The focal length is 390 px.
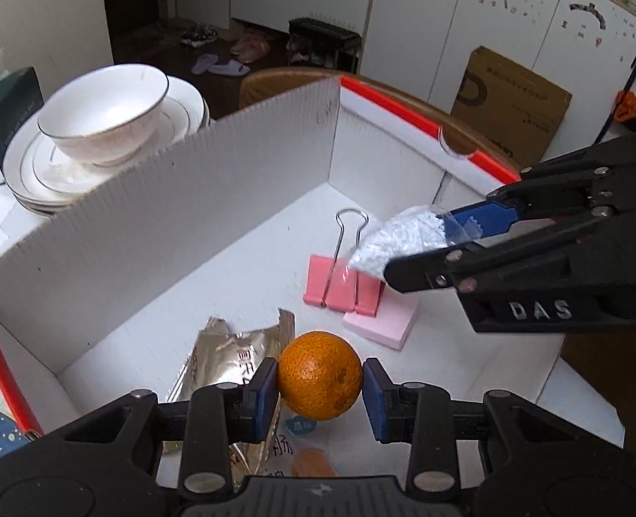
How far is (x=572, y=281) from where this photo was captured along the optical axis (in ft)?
0.304

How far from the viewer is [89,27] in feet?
2.892

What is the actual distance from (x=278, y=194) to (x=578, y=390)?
28.8 cm

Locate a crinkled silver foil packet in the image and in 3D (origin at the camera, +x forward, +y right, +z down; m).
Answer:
(224, 360), at (0.189, -0.047, 0.051)

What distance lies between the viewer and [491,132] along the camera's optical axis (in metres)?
1.489

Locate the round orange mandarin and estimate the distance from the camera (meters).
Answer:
(320,374), 0.136 meters

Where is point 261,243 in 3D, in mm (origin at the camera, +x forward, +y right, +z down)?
(298, -43, -12)

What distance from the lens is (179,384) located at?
0.727ft

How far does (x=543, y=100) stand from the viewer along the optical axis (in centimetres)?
127.6

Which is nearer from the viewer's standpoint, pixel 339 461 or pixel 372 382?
pixel 372 382

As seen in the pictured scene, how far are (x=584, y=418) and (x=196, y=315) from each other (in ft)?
0.990

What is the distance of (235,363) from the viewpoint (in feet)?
0.610

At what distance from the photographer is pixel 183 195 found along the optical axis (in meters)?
0.224

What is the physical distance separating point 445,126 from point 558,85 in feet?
4.390

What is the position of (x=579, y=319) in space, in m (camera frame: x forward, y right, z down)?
(0.095, 0.077, 0.017)

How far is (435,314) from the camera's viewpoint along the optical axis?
0.275 meters

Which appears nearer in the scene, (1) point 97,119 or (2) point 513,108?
(1) point 97,119

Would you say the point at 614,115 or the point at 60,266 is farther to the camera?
the point at 614,115

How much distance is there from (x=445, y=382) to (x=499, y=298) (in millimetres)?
149
